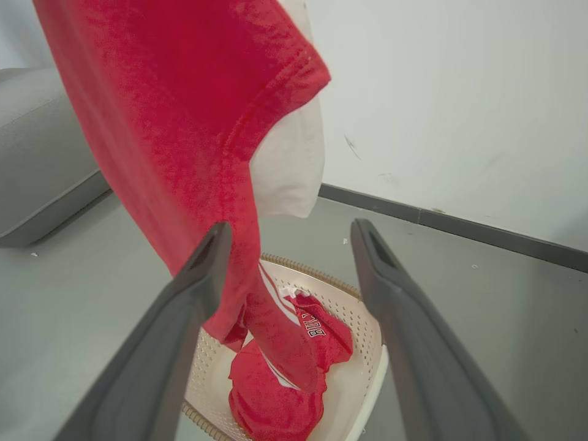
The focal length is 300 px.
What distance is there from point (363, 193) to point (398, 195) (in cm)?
8.3

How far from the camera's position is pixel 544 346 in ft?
1.619

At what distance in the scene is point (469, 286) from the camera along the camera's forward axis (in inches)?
23.56

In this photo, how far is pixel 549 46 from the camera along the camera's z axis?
36.7cm

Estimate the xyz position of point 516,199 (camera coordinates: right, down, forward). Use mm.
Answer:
(365, -34, 514)

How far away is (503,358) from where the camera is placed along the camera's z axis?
49.2 cm

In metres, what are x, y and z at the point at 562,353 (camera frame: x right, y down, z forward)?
(0.419, 0.208, 0.481)

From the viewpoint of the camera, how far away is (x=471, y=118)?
0.475 meters

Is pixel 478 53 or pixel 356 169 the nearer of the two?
pixel 478 53

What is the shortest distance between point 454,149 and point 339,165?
0.806 feet

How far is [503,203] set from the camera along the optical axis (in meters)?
0.530

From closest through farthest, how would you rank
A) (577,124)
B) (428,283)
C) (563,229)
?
(577,124) → (563,229) → (428,283)

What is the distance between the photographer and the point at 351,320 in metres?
0.433

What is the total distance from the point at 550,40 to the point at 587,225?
0.283 meters

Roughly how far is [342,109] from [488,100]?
9.80 inches

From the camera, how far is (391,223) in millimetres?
729

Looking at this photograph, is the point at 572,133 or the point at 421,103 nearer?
the point at 572,133
